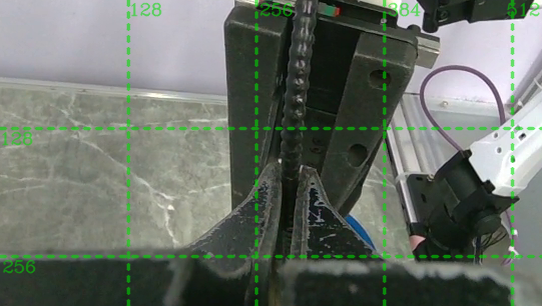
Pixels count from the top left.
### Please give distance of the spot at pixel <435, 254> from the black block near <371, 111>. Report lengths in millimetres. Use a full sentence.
The spot at pixel <435, 254> and the black block near <371, 111> sit about 472 mm from each other.

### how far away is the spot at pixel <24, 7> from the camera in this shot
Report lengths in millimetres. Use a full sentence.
From the lens, the spot at pixel <24, 7> is about 632 mm away.

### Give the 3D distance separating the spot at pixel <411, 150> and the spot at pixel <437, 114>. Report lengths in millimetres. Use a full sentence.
The distance of the spot at pixel <411, 150> from the spot at pixel <437, 114> is about 119 mm.

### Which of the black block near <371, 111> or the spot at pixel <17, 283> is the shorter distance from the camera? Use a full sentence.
Looking at the black block near <371, 111> and the spot at pixel <17, 283>, what sits nearer the lens is the spot at pixel <17, 283>.

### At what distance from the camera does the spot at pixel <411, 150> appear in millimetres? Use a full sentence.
The camera sees the spot at pixel <411, 150> at a depth of 689 mm.

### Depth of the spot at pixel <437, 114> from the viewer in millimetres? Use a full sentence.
By my estimate, the spot at pixel <437, 114> is 757 mm from the camera.

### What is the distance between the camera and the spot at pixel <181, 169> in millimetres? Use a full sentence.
The distance from the camera to the spot at pixel <181, 169> is 617 mm.

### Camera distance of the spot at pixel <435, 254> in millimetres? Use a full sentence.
From the viewpoint of this photo, the spot at pixel <435, 254> is 565 mm away.

